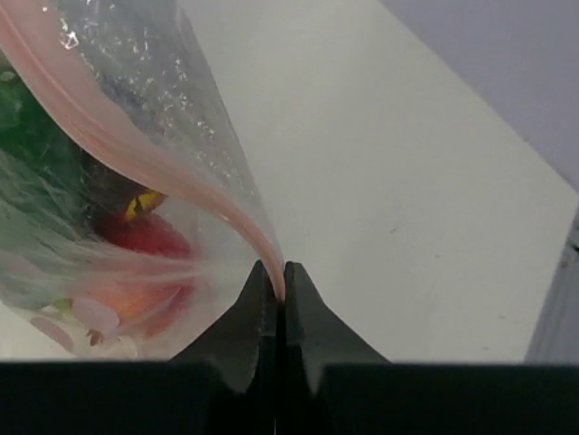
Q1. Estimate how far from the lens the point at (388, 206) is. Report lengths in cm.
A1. ~53.5 cm

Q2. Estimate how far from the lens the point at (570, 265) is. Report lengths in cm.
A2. ~66.7 cm

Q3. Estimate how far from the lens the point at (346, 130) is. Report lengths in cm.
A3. ~53.0 cm

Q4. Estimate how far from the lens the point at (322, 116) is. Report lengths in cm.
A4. ~52.0 cm

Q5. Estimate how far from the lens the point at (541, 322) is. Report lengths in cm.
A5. ~61.0 cm

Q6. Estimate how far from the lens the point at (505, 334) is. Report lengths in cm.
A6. ~57.4 cm

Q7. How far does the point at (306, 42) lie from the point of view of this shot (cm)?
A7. ~52.8 cm

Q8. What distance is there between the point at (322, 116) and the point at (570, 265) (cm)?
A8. ~40.2 cm

